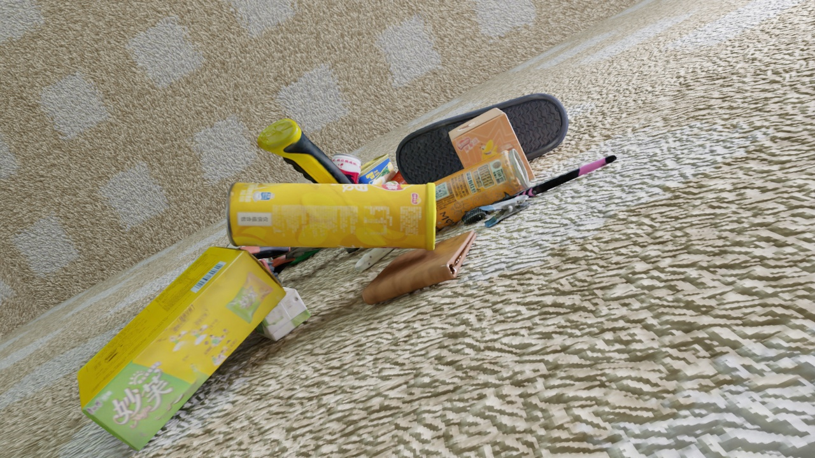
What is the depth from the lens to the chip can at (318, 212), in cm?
61.4
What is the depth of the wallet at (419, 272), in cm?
61.7
